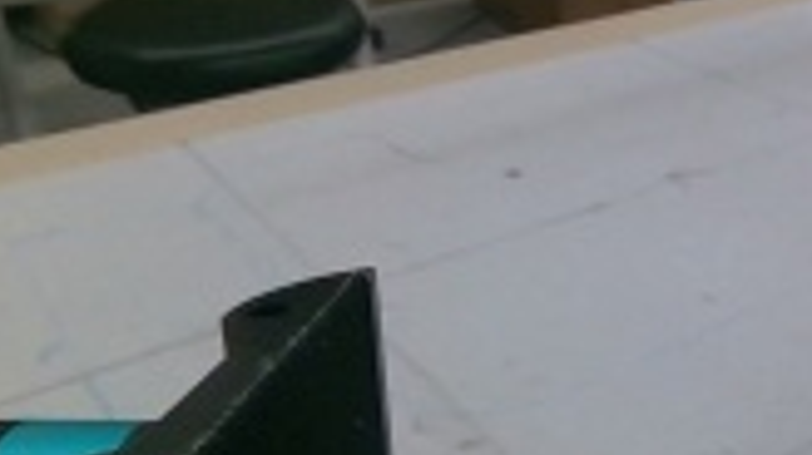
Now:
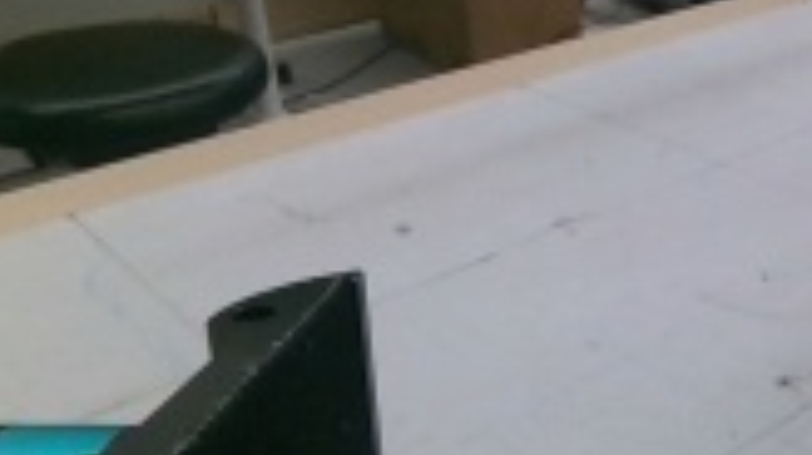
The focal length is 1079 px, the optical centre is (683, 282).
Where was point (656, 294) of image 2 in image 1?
[775, 252]
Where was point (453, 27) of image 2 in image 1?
out of view
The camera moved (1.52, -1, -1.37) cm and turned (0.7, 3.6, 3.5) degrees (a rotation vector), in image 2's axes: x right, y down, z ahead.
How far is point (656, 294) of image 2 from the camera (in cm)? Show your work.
In image 1: (775, 252)
Lens distortion: small
Without the rotation = (775, 252) rotated by (-0.7, -3.6, -3.5) degrees = (705, 262)
Disparity in x = 705 - 656 = 49 px
Pixels from centre = 705 - 683 = 22 px
Depth = (focal length * move right - pixels from centre * move ahead) / disparity = (1079 * 1.52 - 22 * (-1.37)) / 49 = (1640.08 - (-30.14)) / 49 = 1670.22 / 49 = 34.1 cm
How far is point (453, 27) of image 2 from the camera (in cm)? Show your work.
In image 1: out of view, so can't triangulate
Depth by eye ≈ 237.3 cm
